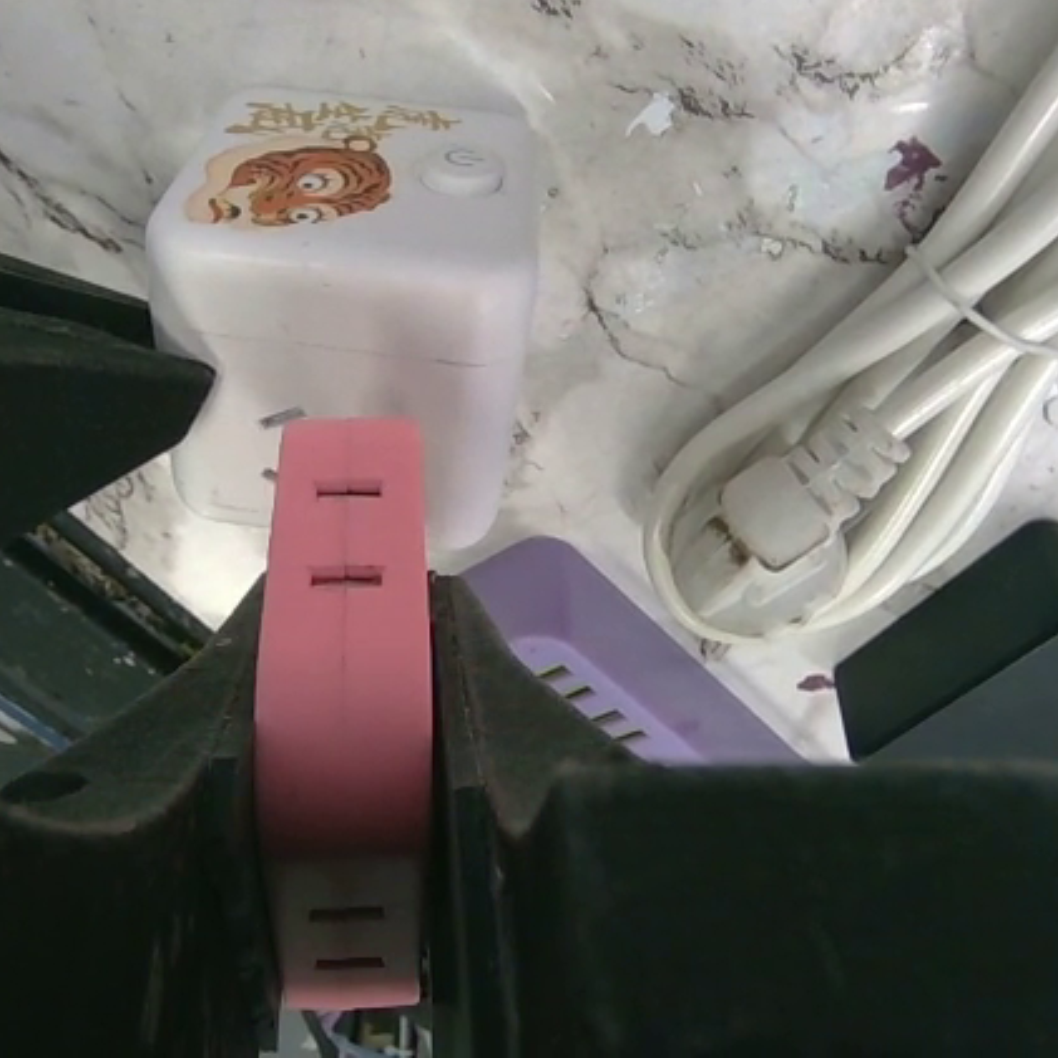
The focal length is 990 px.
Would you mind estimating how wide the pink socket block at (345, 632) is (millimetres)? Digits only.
16

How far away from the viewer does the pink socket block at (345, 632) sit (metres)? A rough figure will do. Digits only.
0.10

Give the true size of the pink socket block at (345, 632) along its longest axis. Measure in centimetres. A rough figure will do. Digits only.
6

